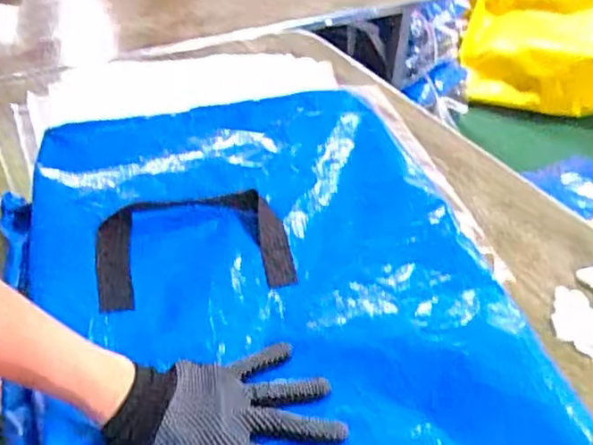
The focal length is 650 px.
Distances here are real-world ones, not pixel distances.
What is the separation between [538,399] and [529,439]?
3.1 cm

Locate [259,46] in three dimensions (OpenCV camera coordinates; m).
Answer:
(-0.059, -0.283, 1.043)

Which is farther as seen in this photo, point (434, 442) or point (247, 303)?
point (247, 303)

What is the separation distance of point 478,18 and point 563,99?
395 millimetres

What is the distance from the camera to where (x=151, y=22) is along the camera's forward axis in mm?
1081

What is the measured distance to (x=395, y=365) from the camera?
0.54 meters

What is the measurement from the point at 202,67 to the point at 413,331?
0.61m

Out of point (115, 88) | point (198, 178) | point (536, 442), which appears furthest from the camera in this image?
point (115, 88)

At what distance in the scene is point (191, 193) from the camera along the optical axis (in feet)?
2.07

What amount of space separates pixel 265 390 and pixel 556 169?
1.18 metres

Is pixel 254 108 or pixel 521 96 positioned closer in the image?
pixel 254 108

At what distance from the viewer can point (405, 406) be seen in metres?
0.52

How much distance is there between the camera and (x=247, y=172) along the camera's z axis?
25.82 inches

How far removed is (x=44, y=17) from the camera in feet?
3.70

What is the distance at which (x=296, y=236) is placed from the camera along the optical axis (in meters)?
0.64

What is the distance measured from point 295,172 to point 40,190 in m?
0.26

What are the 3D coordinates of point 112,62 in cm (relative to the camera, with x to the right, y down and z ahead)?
(-28.5, -24.8, 101.4)

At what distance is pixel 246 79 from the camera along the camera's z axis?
3.353ft

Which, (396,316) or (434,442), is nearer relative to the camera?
(434,442)

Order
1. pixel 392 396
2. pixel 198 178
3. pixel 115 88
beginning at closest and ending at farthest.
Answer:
pixel 392 396 → pixel 198 178 → pixel 115 88

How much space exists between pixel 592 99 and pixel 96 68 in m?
1.40

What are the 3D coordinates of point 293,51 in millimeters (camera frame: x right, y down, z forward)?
(-5, -274, 1042)

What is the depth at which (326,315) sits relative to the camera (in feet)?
1.92
